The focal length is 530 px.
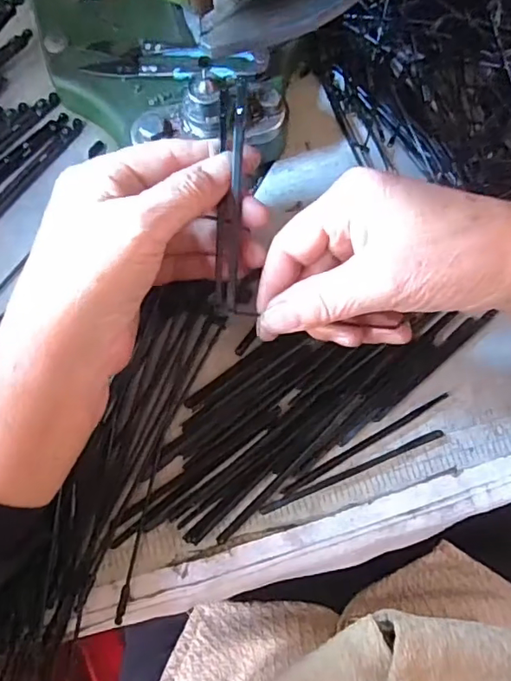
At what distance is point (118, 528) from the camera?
0.251 metres

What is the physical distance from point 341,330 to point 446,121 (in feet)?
0.528

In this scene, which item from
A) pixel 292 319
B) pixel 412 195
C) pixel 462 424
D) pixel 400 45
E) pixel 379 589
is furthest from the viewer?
pixel 379 589

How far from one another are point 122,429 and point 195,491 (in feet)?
0.155

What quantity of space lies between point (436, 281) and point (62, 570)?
206 mm

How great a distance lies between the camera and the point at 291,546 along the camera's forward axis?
25.2 cm

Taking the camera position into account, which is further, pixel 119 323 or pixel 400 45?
pixel 400 45

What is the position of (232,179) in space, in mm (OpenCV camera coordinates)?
(-10, -70, 232)

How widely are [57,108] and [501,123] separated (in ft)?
0.842

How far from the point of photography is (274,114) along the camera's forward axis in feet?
0.897

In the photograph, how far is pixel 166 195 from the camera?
0.210 meters

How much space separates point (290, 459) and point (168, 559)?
7.5cm

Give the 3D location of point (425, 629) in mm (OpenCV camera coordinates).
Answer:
(74, 126, 231)

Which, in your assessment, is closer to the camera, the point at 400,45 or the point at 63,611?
the point at 63,611

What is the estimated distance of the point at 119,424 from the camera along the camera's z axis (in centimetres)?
26.1

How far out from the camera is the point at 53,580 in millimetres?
239

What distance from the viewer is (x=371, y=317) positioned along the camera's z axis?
0.233 m

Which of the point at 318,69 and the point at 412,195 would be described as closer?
the point at 412,195

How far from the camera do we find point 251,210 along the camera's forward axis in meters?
0.233

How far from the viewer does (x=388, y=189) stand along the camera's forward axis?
20.7 cm

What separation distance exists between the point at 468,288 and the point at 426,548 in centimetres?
24.4

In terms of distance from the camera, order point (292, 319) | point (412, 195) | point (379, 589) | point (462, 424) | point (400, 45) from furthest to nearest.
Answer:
point (379, 589), point (400, 45), point (462, 424), point (292, 319), point (412, 195)

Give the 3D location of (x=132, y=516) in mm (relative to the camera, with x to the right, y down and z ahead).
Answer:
(-59, 84, 253)
